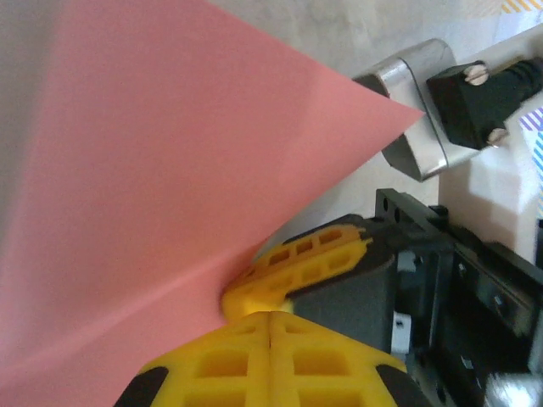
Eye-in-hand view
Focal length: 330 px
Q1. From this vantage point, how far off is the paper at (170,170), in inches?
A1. approximately 4.4 inches

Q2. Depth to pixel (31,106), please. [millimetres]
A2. approximately 75 millimetres

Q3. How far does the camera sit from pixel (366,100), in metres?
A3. approximately 0.117 metres

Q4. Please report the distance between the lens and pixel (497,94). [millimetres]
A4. approximately 89 millimetres

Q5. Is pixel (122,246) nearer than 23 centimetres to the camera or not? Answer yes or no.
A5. yes

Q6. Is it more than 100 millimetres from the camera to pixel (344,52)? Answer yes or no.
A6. yes

